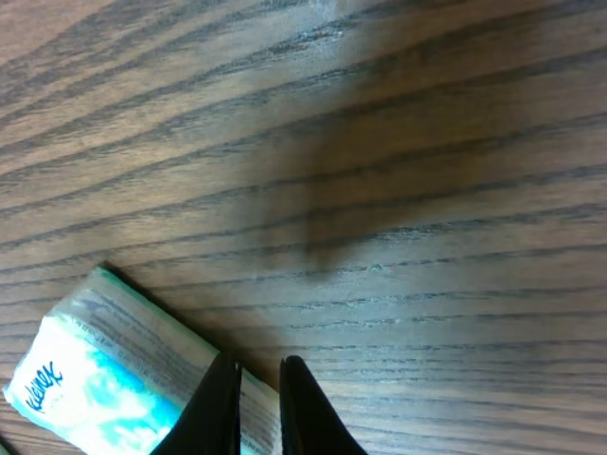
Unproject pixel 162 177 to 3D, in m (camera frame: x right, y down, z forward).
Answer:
(-0.035, -0.013, 0.100)

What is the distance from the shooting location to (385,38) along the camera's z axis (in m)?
0.077

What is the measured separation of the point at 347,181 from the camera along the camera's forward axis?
0.093 meters

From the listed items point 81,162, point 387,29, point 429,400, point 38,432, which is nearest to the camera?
point 387,29

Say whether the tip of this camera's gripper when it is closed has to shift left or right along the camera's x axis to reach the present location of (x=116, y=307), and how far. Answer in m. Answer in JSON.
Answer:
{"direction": "left", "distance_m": 0.043}

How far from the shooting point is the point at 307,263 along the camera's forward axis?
106 millimetres

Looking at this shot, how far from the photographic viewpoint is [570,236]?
9.1cm

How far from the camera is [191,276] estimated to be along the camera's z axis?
4.54 inches

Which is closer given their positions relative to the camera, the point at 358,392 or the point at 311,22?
the point at 311,22

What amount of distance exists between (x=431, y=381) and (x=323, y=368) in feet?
0.102

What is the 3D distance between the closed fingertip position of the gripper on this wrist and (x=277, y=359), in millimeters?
33

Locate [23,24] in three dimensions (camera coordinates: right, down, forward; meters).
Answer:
(-0.063, -0.046, 0.087)

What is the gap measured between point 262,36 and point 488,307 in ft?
0.268

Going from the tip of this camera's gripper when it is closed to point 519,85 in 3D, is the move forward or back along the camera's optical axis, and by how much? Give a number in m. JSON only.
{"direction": "back", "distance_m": 0.017}

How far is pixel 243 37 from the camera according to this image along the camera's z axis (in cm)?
8.1

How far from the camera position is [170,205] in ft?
0.342

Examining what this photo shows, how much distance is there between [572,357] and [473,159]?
6.0 cm

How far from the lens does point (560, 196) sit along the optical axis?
0.284 ft

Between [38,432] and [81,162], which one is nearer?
[81,162]

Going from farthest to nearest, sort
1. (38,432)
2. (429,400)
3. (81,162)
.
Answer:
(38,432)
(429,400)
(81,162)

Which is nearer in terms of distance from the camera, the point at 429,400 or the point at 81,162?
the point at 81,162

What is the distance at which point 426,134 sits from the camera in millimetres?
85

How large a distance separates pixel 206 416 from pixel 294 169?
0.177 ft

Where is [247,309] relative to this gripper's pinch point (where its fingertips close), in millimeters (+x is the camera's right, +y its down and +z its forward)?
(-9, -11, 23)

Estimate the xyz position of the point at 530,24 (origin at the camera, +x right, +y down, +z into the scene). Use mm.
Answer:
(39, -35, 73)

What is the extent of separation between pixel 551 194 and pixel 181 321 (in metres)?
0.103

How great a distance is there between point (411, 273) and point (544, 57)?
0.171ft
